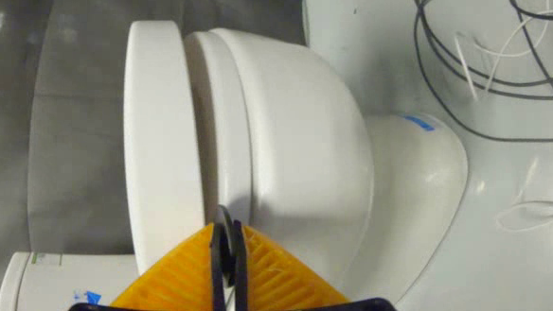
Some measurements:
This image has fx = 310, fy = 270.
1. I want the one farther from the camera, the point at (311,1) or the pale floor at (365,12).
The point at (311,1).
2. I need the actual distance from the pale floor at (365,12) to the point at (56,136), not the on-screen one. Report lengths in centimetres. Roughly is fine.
66 centimetres.
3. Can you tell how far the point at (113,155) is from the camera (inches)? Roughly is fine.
23 inches.
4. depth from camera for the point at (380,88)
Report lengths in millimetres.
447 millimetres.
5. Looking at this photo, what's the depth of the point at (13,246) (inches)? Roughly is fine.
19 inches.
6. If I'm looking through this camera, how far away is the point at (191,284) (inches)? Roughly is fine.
4 inches.
